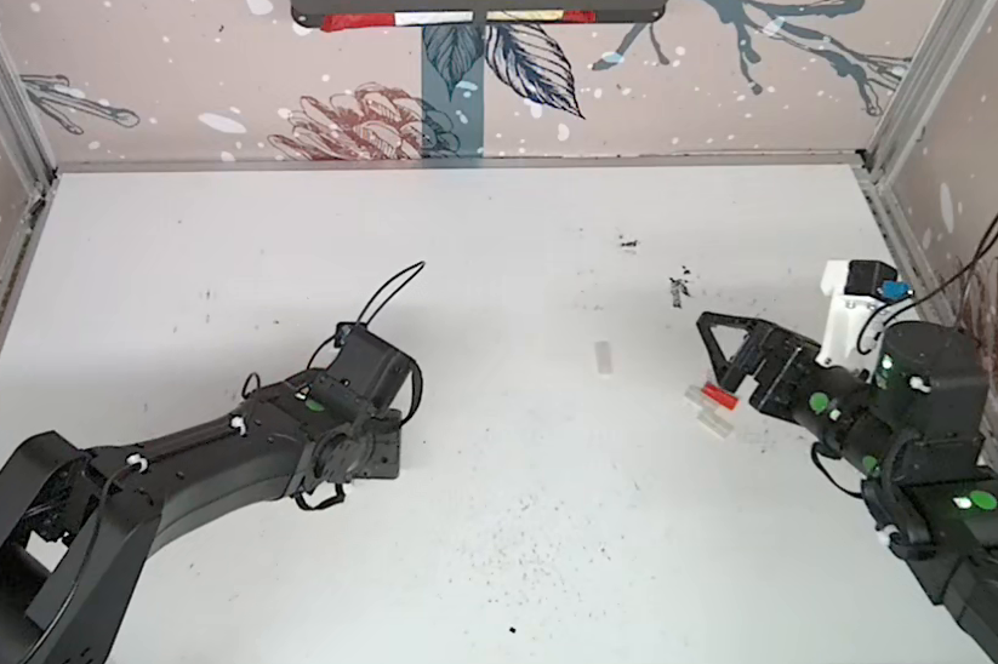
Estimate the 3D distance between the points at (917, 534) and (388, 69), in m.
0.817
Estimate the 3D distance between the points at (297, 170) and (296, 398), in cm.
61.3
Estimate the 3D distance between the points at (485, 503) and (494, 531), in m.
0.031
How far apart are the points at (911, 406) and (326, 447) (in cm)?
41.1
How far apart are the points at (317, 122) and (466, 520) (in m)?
0.586
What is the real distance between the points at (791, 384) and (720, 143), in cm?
63.1
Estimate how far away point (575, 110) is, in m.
1.231
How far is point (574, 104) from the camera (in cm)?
121.8
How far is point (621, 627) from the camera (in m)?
0.841
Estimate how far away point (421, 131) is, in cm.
124.7
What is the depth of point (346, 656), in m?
0.821
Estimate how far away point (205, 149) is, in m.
1.259
